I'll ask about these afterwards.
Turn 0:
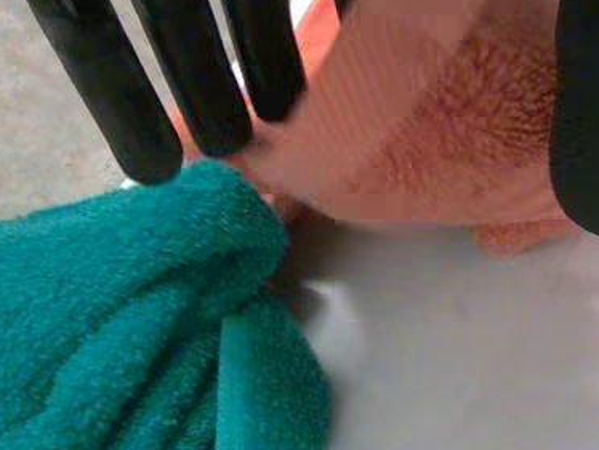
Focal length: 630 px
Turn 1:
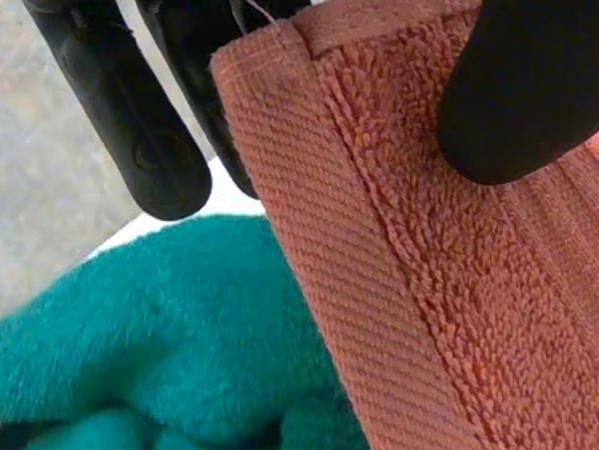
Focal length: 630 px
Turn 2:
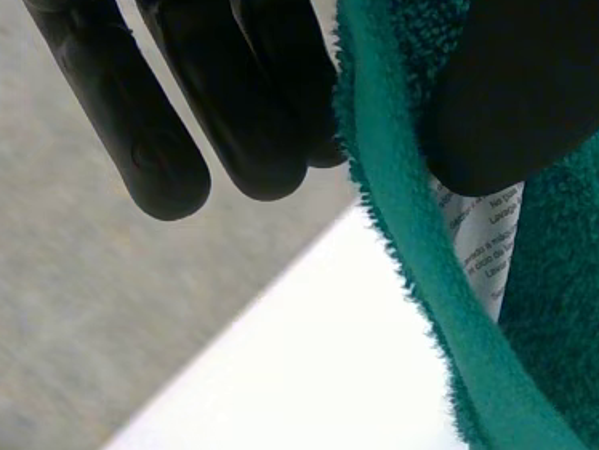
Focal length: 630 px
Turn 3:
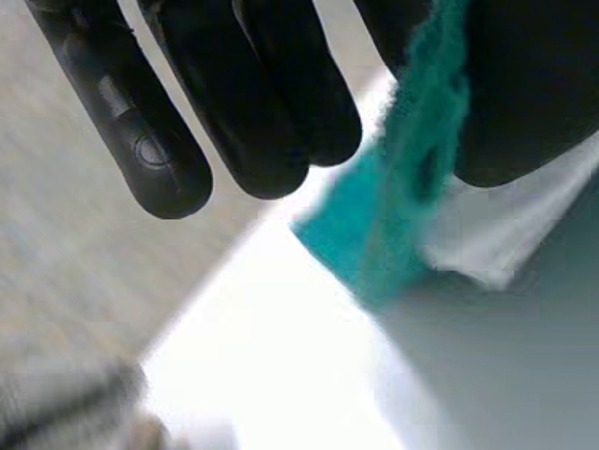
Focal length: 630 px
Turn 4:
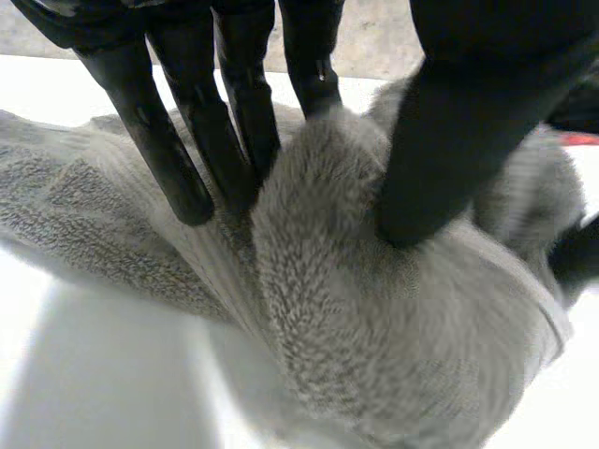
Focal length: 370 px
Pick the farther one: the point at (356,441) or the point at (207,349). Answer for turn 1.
The point at (207,349)

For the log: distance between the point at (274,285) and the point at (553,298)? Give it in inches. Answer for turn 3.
~10.3 inches

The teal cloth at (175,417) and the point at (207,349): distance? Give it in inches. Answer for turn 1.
~1.6 inches

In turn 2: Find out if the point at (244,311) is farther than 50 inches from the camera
No

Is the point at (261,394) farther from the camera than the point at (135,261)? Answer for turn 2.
No

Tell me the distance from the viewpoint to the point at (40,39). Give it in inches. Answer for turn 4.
~22.2 inches

